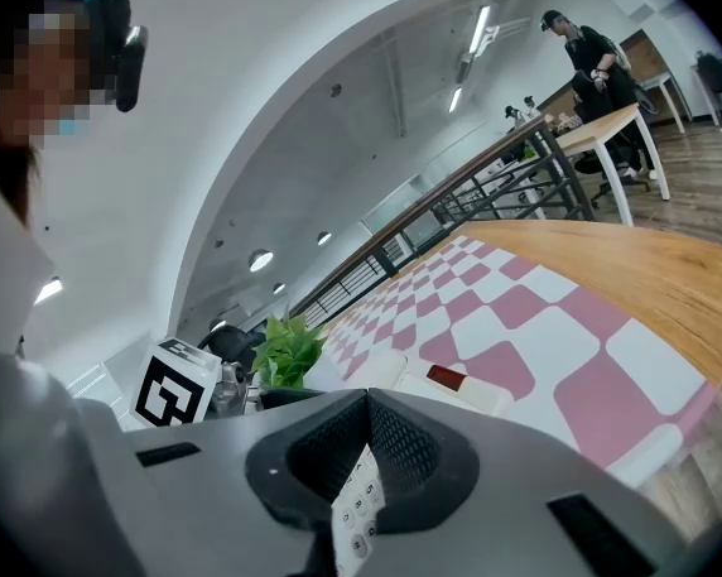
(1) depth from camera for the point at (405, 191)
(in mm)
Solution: 6039 mm or so.
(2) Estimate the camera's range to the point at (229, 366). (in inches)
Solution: About 6.3 in from the camera.
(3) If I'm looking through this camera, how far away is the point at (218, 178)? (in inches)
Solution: It's roughly 46.0 in from the lens.
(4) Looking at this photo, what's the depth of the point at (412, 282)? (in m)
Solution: About 0.681 m.
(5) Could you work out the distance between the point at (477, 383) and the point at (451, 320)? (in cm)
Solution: The distance is about 22.3 cm.
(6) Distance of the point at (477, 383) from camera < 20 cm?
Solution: yes
